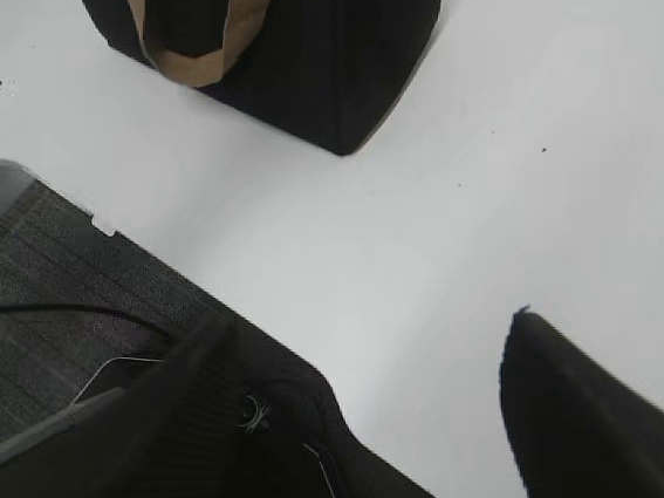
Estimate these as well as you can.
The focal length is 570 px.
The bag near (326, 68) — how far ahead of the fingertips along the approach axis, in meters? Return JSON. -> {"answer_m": 0.294}
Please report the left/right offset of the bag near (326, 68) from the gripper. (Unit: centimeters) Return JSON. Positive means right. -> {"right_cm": -2.4}
